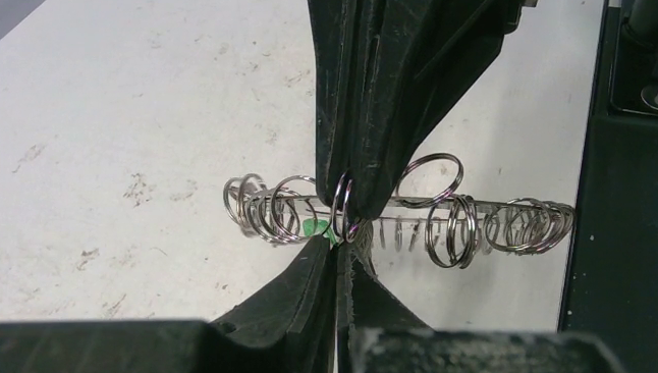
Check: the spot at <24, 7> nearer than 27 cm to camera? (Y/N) N
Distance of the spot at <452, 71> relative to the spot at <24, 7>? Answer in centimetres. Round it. 72 cm
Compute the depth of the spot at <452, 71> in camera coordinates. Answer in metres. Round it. 0.14 m
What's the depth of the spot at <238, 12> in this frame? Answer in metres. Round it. 0.53 m
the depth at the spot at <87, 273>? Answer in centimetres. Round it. 36 cm
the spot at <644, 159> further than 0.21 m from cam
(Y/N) Y
